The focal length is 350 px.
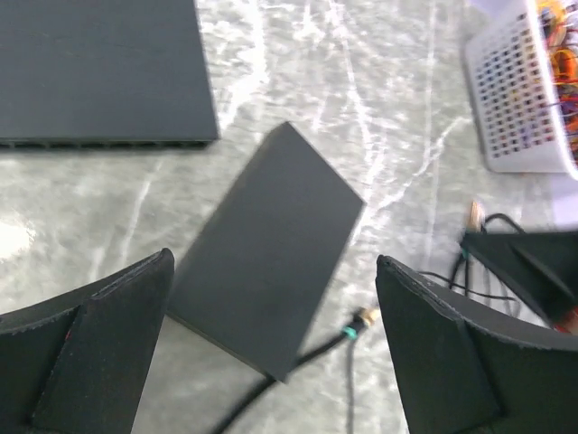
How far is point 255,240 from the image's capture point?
0.233 m

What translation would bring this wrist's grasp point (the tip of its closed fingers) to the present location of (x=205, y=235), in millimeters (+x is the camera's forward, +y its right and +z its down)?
(69, -45, -8)

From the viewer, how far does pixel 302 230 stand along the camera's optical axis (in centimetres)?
25.8

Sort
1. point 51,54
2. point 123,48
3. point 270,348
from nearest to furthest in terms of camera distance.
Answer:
point 51,54 → point 123,48 → point 270,348

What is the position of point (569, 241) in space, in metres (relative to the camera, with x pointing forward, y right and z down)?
(0.231, 0.186, 0.015)

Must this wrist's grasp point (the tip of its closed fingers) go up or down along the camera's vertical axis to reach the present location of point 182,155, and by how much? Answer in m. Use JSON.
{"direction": "up", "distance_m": 0.061}

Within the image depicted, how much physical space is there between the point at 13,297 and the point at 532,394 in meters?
0.213

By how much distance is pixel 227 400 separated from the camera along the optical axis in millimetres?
231

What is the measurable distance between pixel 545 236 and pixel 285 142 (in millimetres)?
192

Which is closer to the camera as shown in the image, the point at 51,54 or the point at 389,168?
the point at 51,54

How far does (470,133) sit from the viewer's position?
49.4 cm

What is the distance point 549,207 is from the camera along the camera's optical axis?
2.085ft

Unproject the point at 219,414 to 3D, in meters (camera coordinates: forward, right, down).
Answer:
(0.226, -0.044, 0.126)

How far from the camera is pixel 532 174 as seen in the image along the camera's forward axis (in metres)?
0.611

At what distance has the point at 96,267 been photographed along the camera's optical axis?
0.199 metres

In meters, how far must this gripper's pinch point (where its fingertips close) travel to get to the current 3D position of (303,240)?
0.110

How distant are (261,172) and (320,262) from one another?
0.080 metres

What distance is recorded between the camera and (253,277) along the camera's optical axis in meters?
0.229

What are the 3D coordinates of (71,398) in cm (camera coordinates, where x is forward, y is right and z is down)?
(8.1, -5.0, 4.2)

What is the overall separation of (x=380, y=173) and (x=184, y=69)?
0.217 meters

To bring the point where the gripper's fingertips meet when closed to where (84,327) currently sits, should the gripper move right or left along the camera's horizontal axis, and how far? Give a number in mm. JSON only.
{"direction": "left", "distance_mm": 44}

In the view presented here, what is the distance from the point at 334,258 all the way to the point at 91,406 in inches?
8.02

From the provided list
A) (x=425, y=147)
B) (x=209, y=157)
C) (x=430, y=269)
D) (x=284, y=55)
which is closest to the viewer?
(x=209, y=157)

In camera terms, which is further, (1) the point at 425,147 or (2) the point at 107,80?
(1) the point at 425,147

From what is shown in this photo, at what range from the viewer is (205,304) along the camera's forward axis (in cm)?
20.8

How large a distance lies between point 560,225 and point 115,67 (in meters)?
0.778

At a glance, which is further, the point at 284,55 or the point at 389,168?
the point at 389,168
